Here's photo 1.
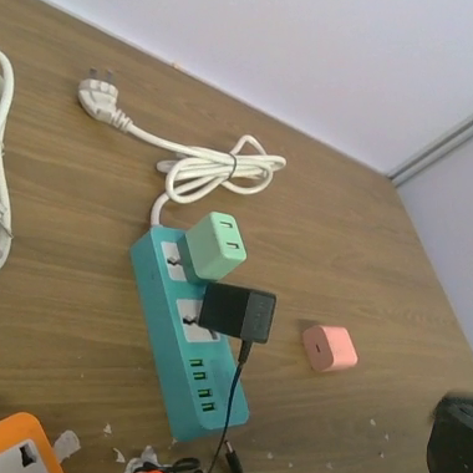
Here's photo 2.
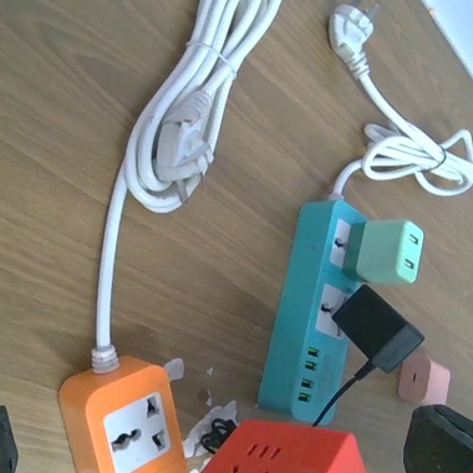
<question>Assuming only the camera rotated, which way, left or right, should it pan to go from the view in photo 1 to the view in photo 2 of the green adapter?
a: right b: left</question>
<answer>b</answer>
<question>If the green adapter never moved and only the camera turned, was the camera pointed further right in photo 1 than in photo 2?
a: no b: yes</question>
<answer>b</answer>
